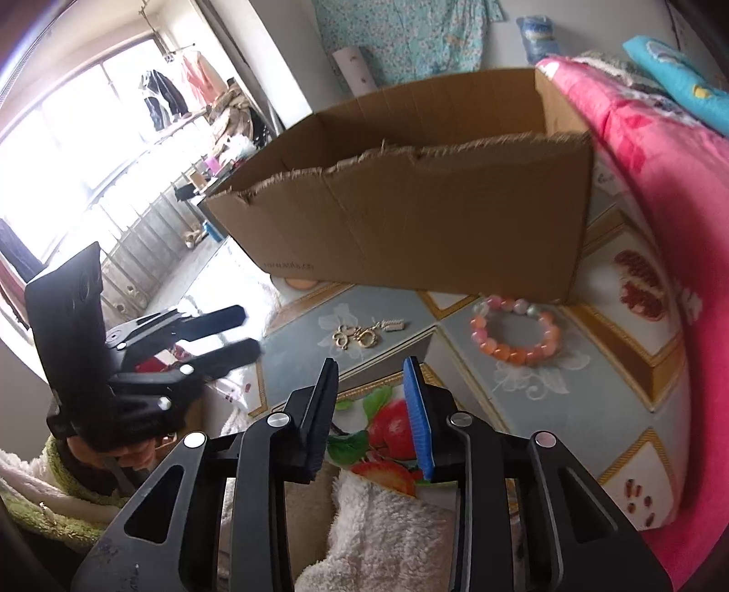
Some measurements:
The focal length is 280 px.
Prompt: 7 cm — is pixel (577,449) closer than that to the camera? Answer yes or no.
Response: No

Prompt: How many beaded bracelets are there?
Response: One.

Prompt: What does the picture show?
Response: A wide-angle view past black gripper jaws of a fruit-patterned surface with a cardboard box, a beaded bracelet and some small gold-coloured jewellery, with pink fabric on the right and a bright window on the left.

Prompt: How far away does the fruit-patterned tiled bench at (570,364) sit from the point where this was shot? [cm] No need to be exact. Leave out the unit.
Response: 13

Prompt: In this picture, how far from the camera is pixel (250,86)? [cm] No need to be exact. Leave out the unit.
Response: 141

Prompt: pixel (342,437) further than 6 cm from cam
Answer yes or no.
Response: Yes

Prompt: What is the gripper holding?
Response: Nothing.

